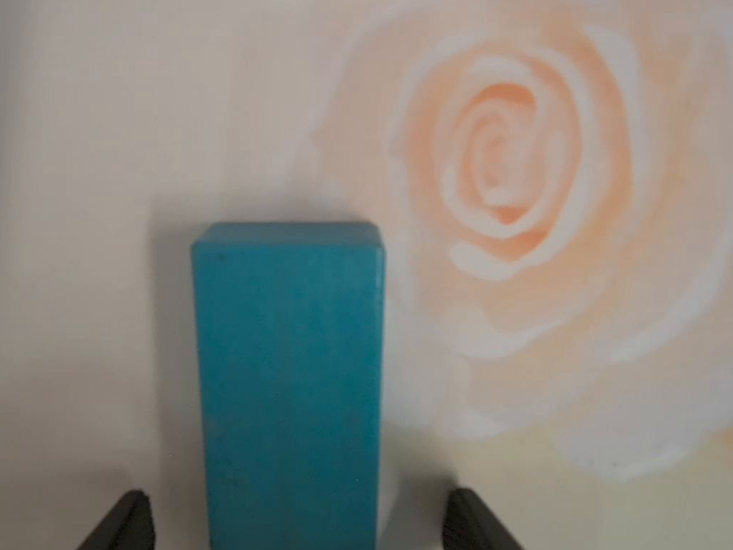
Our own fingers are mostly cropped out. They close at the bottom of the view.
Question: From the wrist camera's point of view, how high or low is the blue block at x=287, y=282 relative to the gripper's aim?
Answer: up: 4.9 cm

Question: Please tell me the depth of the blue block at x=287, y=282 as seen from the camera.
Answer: 7.6 cm

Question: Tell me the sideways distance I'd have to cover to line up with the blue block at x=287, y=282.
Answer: left: 0.3 cm

